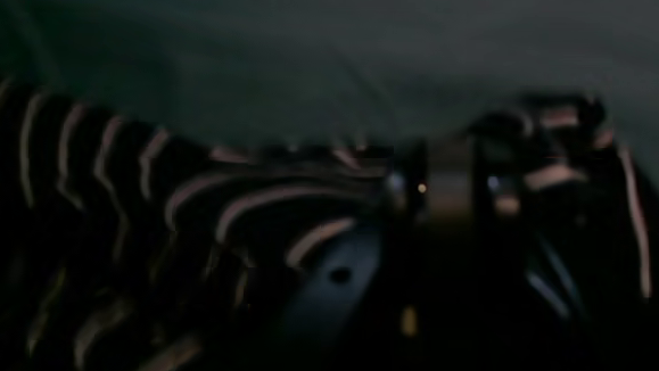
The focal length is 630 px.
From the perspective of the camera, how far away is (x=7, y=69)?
1.468 ft

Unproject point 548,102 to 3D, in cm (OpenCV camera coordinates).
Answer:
(11.0, -4.2, 30.1)

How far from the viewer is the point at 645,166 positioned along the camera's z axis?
0.888 feet

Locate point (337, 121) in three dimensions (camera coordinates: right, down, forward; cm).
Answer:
(0.6, -3.4, 34.4)

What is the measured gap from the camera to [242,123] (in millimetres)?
365

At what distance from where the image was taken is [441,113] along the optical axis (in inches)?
12.69

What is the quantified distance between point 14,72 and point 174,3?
0.111m

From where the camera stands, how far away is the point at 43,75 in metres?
0.433

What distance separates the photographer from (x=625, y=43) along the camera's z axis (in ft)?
0.979

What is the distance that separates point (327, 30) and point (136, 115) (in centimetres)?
12.1

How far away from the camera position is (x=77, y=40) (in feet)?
1.429

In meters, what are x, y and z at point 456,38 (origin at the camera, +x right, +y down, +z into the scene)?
(0.070, -0.080, 0.336)

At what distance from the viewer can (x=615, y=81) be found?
0.293 meters

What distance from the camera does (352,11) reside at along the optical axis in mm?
368
